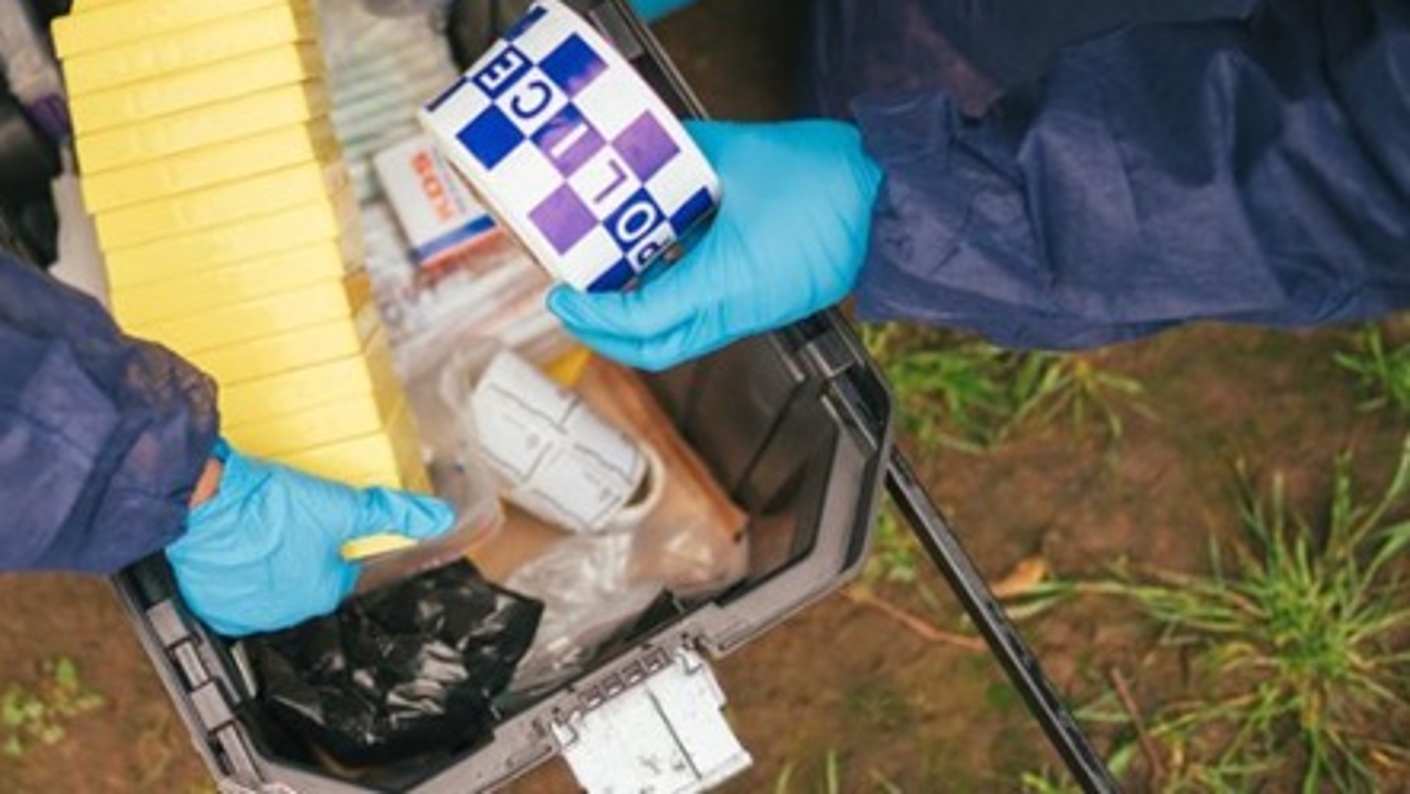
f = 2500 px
the police tape roll seen at (572, 151)_width ... 8.5 cm
real distance the police tape roll seen at (572, 151) to the black plastic bag in case seen at (400, 668) ... 25.7 cm
the black plastic bag in case seen at (400, 668) camera distance ... 113.7 cm
